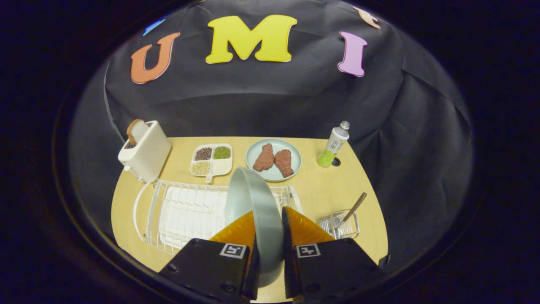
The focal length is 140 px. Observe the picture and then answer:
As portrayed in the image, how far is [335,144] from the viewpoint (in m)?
0.42

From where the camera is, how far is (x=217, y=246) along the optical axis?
2.40 inches

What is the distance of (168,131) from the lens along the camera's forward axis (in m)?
0.60

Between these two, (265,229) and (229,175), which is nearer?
(265,229)

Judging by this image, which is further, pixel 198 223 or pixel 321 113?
pixel 321 113

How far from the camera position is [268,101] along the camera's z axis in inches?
22.37

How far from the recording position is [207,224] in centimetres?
29.5

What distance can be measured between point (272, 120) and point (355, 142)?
23.72 inches

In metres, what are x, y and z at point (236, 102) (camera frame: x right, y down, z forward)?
(-0.167, -0.269, 0.550)

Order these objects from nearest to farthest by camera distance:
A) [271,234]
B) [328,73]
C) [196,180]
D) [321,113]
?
[271,234]
[196,180]
[328,73]
[321,113]

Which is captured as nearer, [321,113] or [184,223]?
[184,223]

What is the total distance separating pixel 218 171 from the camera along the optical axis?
43.3 cm

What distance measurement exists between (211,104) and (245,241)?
0.63m

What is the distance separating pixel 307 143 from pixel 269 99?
28.5 cm

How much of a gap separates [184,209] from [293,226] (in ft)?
1.22

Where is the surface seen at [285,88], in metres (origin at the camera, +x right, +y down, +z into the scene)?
(0.052, -0.334, 0.519)

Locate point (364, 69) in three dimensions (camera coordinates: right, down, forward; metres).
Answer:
(0.442, -0.482, 0.406)

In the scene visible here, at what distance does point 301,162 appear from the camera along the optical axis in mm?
480

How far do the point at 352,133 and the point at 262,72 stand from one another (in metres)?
0.66

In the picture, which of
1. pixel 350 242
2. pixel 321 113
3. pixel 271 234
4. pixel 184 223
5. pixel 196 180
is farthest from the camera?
pixel 321 113

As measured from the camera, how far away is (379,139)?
72.0cm

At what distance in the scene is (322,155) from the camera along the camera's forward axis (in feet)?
1.61

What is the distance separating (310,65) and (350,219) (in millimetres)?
700
